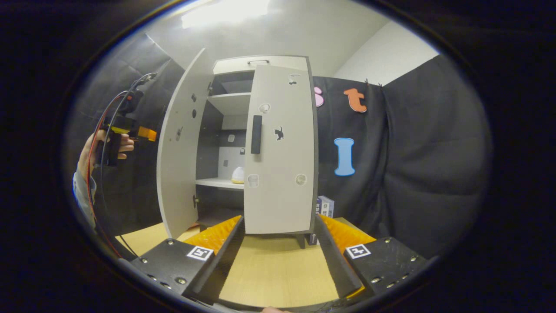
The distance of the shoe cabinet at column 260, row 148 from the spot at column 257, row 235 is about 491 millimeters.
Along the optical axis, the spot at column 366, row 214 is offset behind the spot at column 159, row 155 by 621 millimeters.
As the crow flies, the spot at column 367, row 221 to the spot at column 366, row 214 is 91 millimeters.
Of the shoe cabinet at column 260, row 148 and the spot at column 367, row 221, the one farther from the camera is the spot at column 367, row 221.
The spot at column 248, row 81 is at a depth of 671 millimeters.
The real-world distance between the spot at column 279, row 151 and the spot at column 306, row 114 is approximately 175 millimeters.
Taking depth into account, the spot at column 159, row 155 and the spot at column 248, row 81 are 643 millimeters apart.
